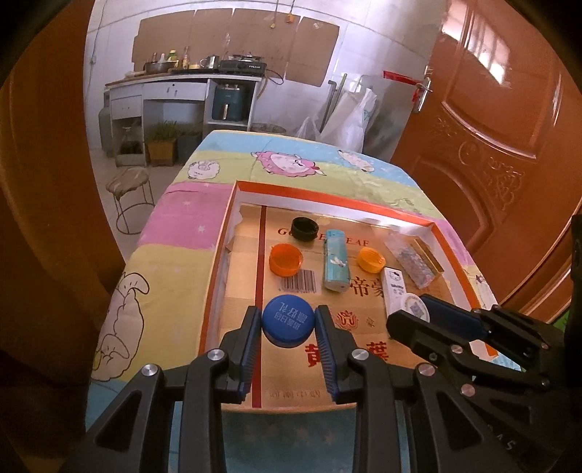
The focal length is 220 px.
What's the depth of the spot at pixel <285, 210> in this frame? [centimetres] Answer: 27.4 centimetres
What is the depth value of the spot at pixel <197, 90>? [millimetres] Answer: 1088 millimetres
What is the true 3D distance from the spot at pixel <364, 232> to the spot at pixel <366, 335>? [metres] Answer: 0.145 metres
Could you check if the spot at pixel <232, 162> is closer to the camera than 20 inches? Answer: yes
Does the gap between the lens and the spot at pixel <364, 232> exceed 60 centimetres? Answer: no
